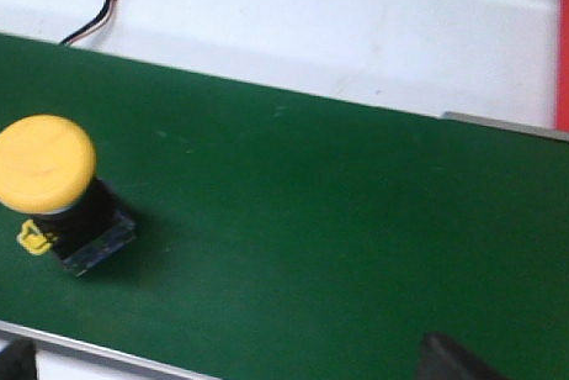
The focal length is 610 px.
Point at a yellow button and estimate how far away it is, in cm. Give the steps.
Position in the image: (40, 164)
Endpoints: (40, 115), (40, 212)
Size in pixels = 212 - 115 = 97 px
Actual size ~ 3.5 cm
Depth = focal length * actual size / size in pixels = 610 * 3.5 / 97 = 22.0 cm
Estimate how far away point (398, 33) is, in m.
0.40
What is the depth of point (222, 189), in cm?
28.4
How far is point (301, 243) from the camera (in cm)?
27.3
